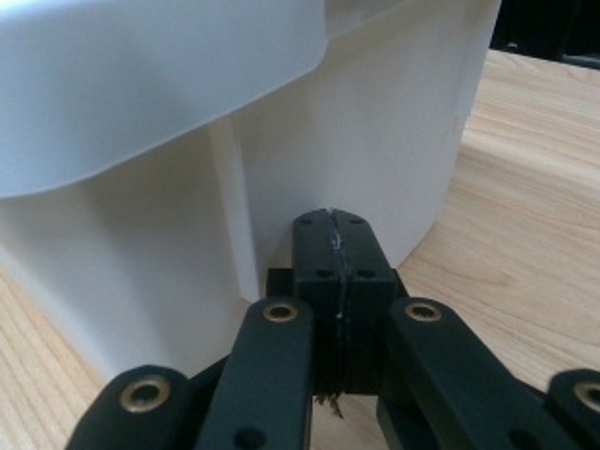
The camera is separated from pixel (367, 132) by 10.5 cm.
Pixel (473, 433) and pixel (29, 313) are 18.9 cm apart.
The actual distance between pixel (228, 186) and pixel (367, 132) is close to 4.2 cm.
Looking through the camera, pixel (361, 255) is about 8.5 cm away.
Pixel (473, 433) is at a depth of 4.9 cm.
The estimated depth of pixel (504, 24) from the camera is 149.8 cm.
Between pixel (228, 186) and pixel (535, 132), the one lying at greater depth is pixel (535, 132).
